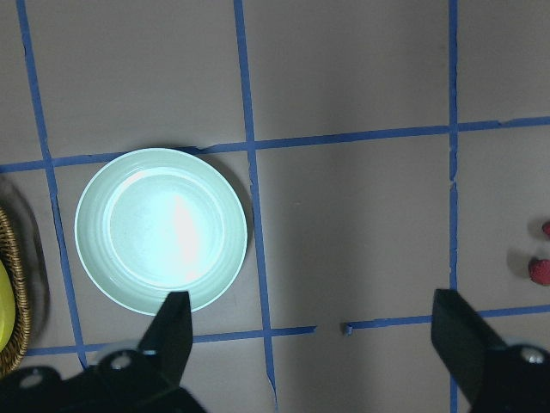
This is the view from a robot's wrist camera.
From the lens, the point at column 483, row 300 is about 51.1 centimeters away.
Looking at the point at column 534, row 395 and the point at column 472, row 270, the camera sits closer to the point at column 534, row 395.
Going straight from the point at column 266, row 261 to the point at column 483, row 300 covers 28.1 centimeters.
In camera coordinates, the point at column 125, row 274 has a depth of 48.2 centimeters.
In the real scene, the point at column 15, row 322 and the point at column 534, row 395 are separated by 55.4 centimeters, point to point.
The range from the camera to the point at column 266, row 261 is 49.4 centimeters.
